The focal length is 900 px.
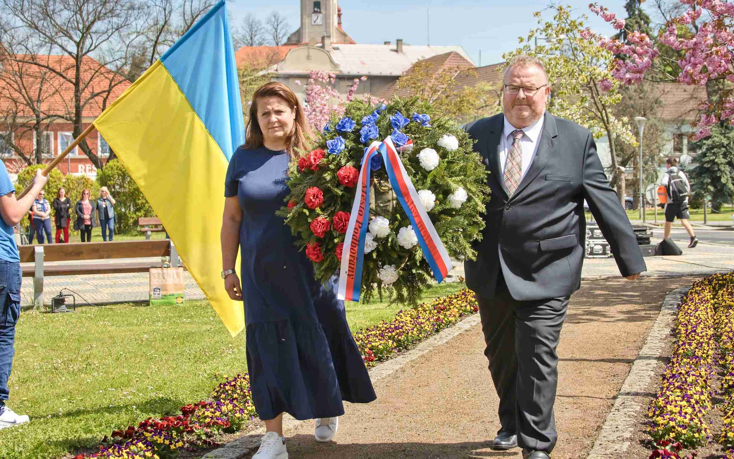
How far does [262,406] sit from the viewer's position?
4.80 metres

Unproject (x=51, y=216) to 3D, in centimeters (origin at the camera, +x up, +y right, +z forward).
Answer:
(42, -1030, 2976)

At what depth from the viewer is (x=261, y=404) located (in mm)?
4802

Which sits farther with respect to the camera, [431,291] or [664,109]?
[664,109]

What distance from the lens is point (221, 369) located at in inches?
296

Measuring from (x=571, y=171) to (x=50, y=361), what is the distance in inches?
213

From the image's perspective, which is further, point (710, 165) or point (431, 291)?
point (710, 165)

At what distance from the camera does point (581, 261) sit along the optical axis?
4739 millimetres

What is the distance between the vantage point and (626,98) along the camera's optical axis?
162ft

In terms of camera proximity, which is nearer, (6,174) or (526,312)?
(526,312)

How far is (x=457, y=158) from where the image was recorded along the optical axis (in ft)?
14.7

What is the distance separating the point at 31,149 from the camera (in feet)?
179

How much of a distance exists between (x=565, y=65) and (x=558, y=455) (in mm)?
18258

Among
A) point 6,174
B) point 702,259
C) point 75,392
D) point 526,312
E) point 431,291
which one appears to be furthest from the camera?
point 702,259

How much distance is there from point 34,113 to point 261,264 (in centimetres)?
4478

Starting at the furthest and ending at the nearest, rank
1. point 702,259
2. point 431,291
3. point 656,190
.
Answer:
point 656,190
point 702,259
point 431,291

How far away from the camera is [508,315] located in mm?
4750

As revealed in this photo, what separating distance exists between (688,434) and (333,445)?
6.40 feet

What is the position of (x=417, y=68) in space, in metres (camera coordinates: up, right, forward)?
(7.25, 2.27, 40.45)

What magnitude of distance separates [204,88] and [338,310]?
7.07ft

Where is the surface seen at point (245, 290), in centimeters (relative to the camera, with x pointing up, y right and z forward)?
(-33, -66, 491)

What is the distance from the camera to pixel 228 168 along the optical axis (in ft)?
16.2

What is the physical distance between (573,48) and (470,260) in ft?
61.8
